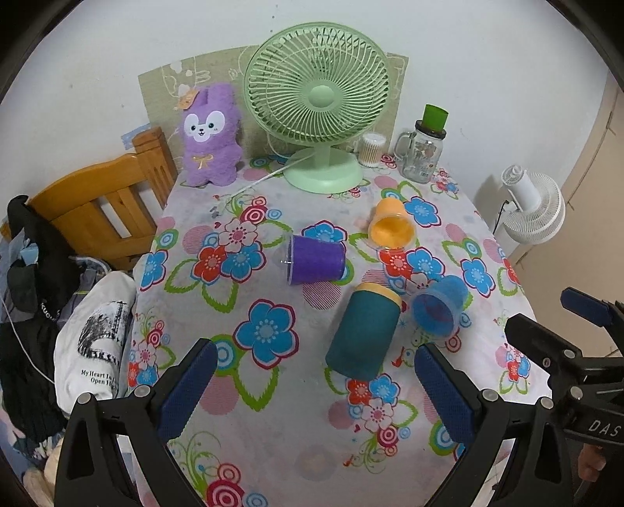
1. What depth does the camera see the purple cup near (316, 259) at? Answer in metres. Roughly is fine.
About 0.30 m
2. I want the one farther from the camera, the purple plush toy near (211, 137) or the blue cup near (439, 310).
The purple plush toy
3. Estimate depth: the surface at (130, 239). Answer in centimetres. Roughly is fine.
About 62 cm
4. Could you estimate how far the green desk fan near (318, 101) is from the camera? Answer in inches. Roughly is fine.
About 11 in
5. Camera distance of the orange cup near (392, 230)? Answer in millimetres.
About 382 mm
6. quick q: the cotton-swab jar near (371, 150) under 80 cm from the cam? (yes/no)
Yes
